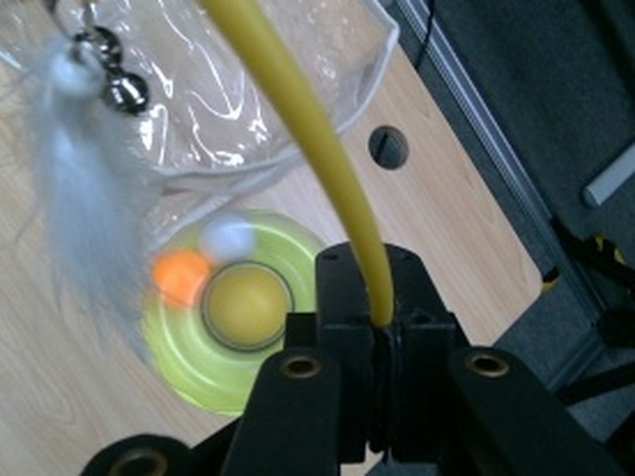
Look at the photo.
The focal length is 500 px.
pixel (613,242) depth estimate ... 1.56 meters
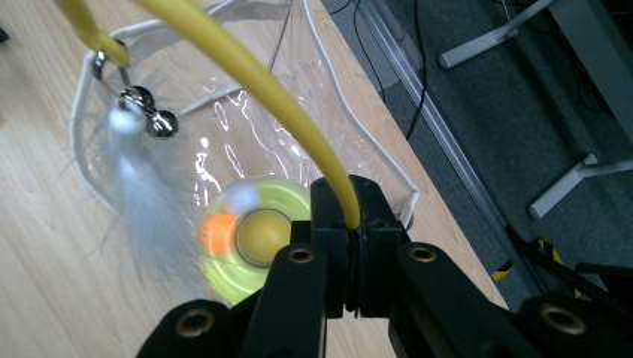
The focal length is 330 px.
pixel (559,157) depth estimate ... 1.53 meters
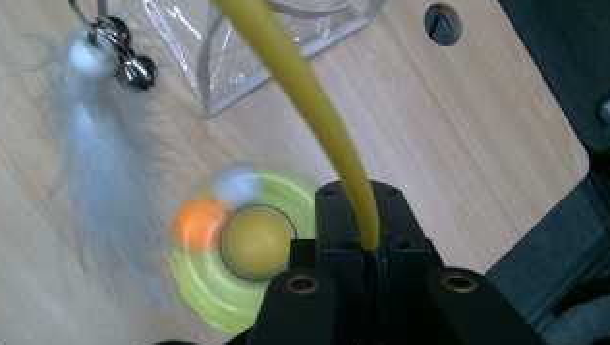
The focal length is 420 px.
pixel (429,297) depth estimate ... 0.07 meters
